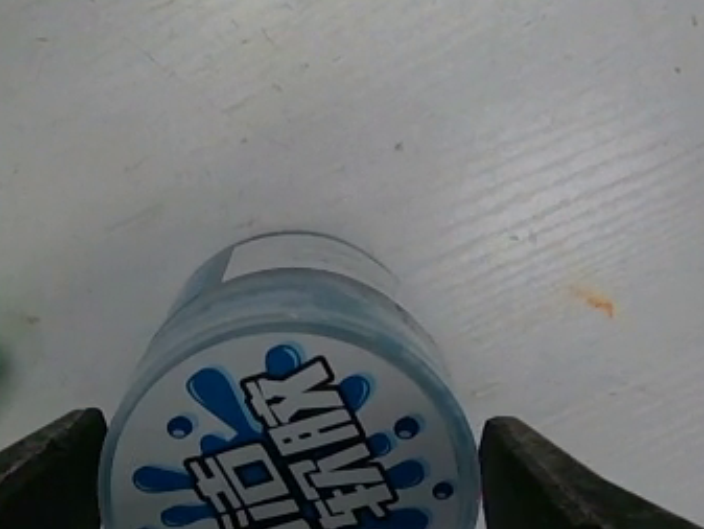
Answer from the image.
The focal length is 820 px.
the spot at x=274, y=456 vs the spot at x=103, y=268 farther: The spot at x=103, y=268
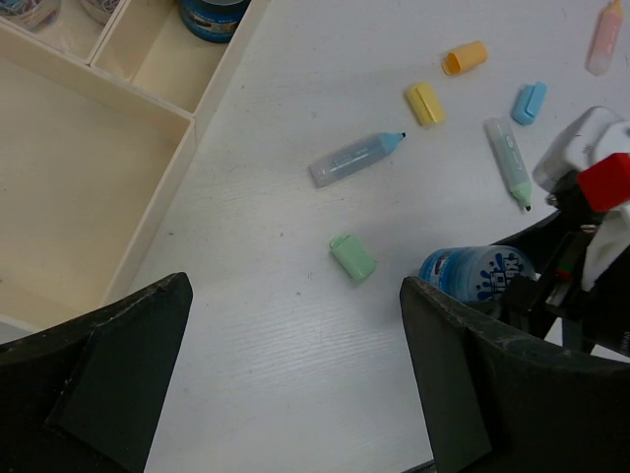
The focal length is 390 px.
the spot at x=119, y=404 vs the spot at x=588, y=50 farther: The spot at x=588, y=50
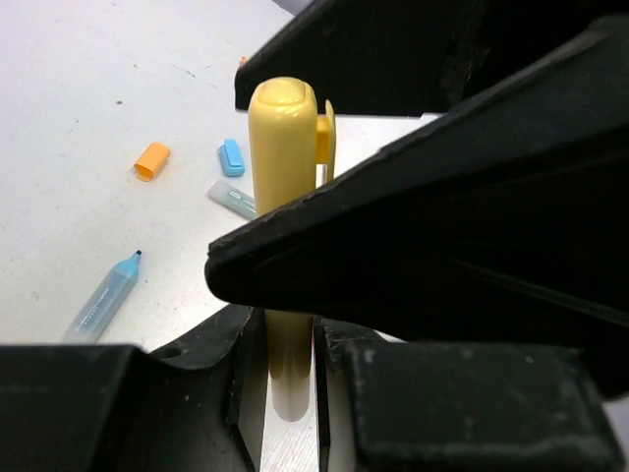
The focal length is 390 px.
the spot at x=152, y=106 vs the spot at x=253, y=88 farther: The spot at x=152, y=106
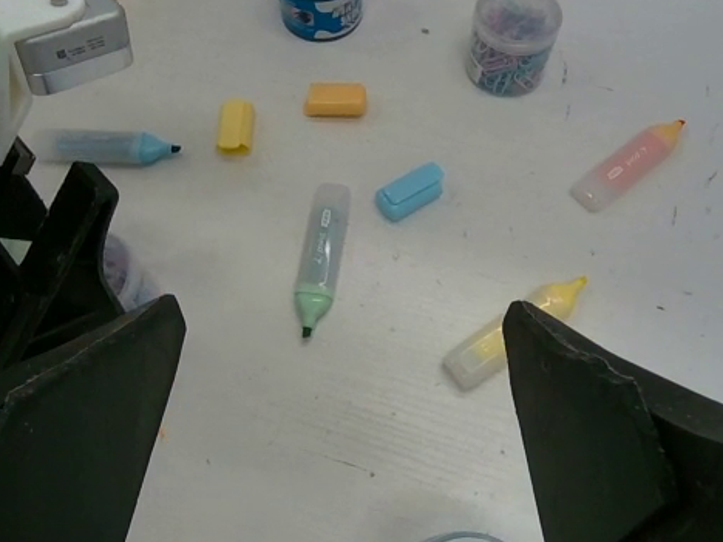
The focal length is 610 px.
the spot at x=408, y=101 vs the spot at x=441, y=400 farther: The spot at x=408, y=101
